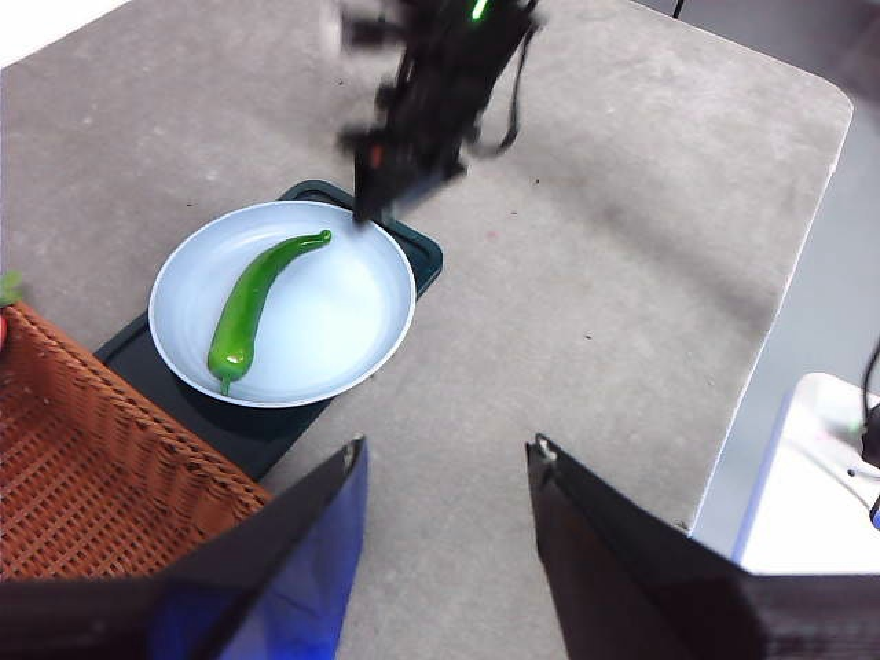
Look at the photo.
Q1. Can you tell how far the wicker basket at pixel 112,491 is from the camera, in mm?
A1. 414

Q2. Judging by the image, how wide do you think the plate at pixel 337,312 is, in mm?
A2. 200

